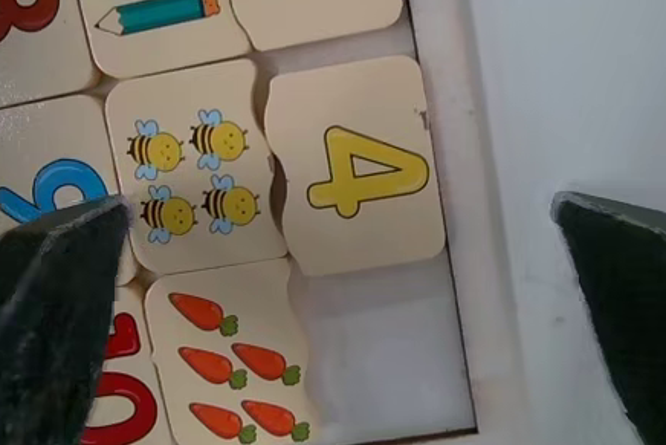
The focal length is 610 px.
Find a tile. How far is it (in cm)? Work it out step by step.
Position in the image: (349, 124)
Opposite edges: (338, 67), (371, 266)
Size in pixels = √((371 - 338)² + (266 - 67)²) = 202 px
Actual size ≈ 3.6 cm
Distance = focal length × actual size / size in pixels = 610 × 3.6 / 202 = 10.9 cm
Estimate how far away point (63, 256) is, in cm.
7.6
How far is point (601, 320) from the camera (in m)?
0.089
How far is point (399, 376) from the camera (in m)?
0.115
